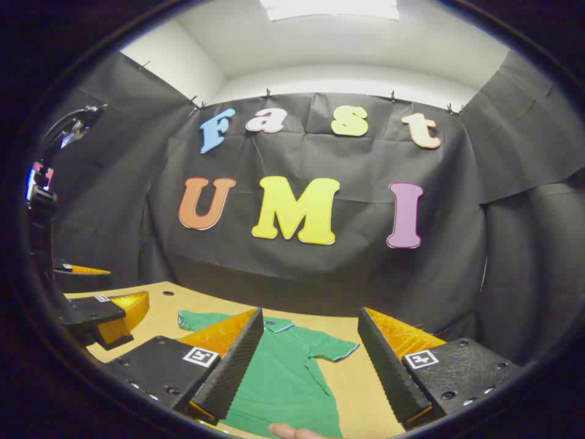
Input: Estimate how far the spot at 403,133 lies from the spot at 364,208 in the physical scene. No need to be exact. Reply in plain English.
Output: Somewhere around 0.59 metres.
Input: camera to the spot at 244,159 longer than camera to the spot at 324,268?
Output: yes
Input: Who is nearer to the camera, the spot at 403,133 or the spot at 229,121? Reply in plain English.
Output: That would be the spot at 403,133.
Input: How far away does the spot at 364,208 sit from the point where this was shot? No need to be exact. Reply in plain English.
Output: Depth: 0.76 metres.
